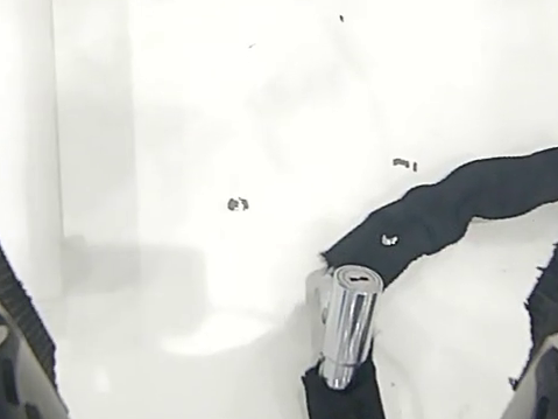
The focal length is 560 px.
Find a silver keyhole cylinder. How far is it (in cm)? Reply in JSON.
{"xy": [348, 316], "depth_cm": 20.7}
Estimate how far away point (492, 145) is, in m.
0.270
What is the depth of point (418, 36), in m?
0.276
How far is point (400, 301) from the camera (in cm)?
24.9
